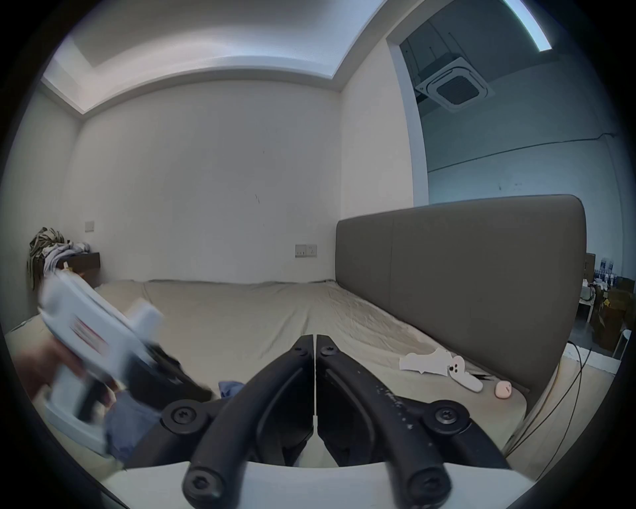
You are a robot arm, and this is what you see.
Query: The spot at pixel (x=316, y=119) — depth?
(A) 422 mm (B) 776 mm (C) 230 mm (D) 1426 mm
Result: D
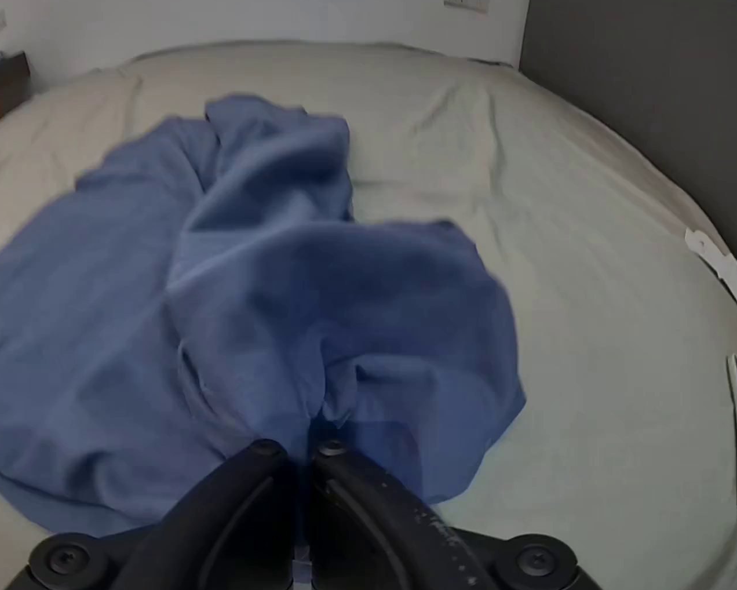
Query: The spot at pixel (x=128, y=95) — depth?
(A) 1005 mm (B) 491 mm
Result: B
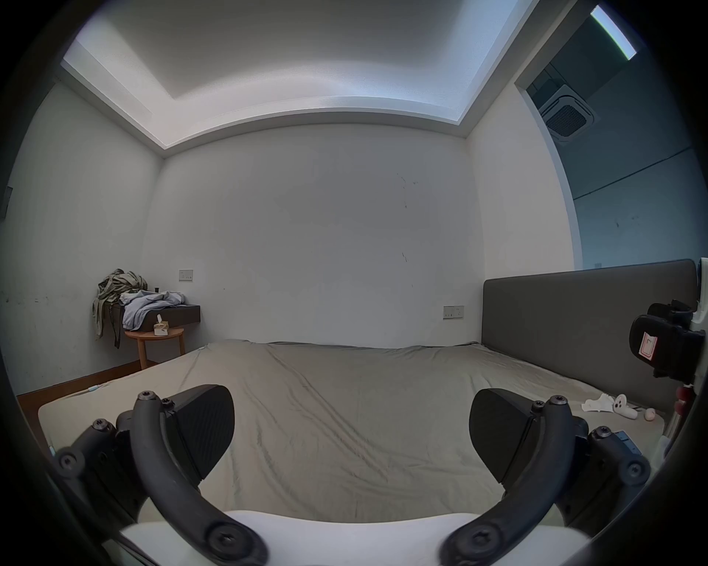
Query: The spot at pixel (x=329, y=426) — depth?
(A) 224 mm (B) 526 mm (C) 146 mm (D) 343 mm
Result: B
